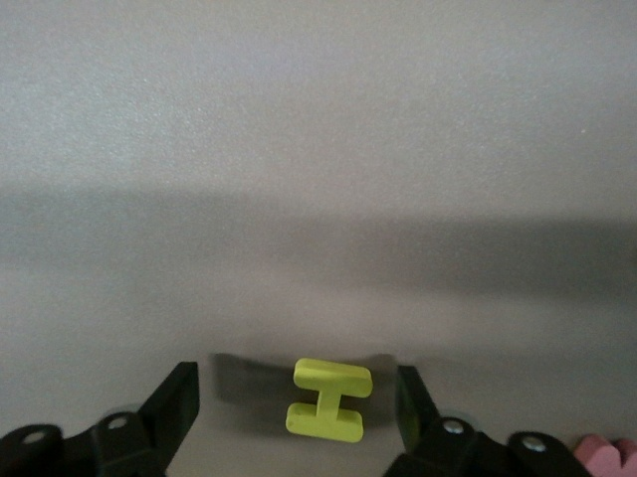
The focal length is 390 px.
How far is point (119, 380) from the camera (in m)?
0.16
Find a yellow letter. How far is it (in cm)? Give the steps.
Pixel: (328, 399)
Edges: (323, 438), (336, 363)
Span in pixels = √((336 - 323)² + (438 - 363)²) = 76 px
True span ≈ 3.1 cm
Distance = focal length × true span / span in pixels = 390 × 3.1 / 76 = 15.9 cm
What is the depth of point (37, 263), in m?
0.15
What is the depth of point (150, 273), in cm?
15.4
